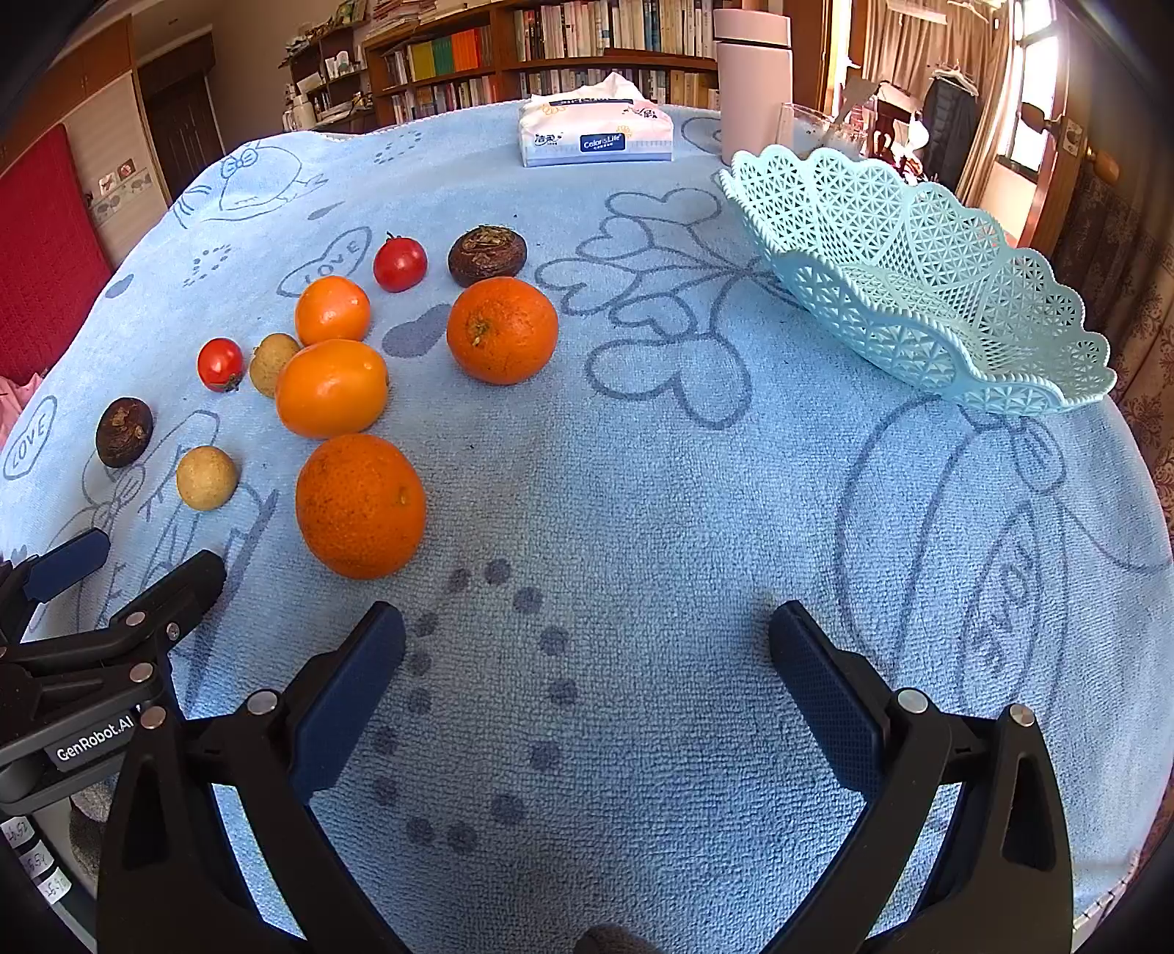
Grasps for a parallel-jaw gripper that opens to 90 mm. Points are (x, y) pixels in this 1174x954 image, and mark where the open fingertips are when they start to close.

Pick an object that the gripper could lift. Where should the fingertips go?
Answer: [[277, 536], [491, 513]]

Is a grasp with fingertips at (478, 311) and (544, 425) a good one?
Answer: Yes

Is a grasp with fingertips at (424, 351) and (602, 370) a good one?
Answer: Yes

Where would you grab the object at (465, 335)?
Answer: [[437, 343], [588, 376]]

